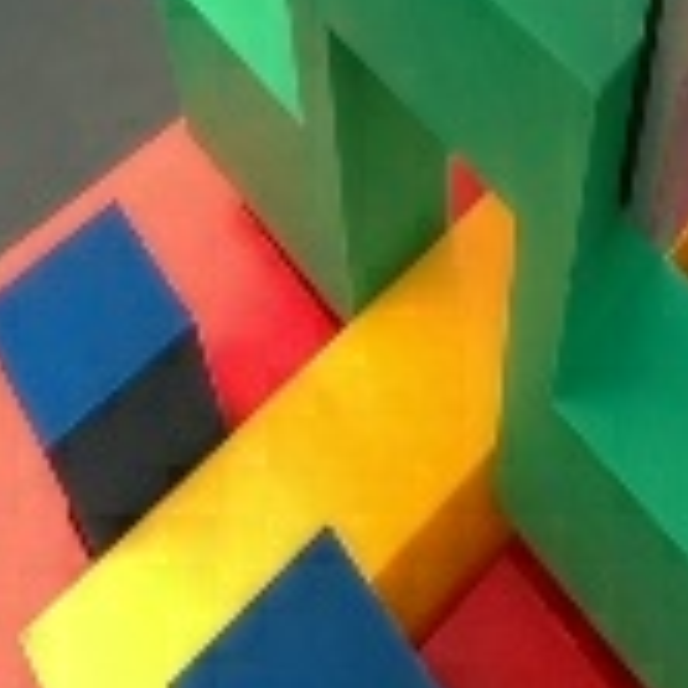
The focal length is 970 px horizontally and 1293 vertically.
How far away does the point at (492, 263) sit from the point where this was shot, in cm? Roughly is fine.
21 centimeters
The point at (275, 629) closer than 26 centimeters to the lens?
Yes
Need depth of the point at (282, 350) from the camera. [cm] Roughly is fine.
24 centimeters
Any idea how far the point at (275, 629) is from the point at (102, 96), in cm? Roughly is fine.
25 centimeters
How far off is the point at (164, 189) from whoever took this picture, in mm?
266 millimeters
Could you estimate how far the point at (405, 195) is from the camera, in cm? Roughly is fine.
20 centimeters
